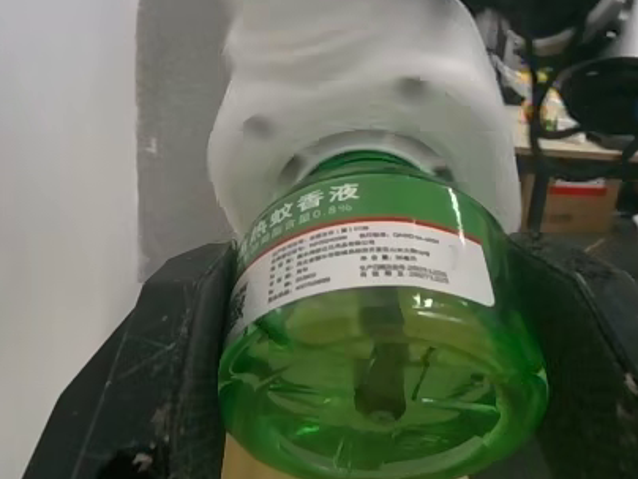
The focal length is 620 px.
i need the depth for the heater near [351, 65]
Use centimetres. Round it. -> approx. 11 cm
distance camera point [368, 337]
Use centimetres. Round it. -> approx. 7 cm
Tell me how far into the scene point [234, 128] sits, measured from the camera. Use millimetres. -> approx. 116 mm
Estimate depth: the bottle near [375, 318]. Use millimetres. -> approx. 70 mm
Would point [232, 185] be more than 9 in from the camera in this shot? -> no
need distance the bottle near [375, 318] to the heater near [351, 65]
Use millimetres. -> approx. 59 mm
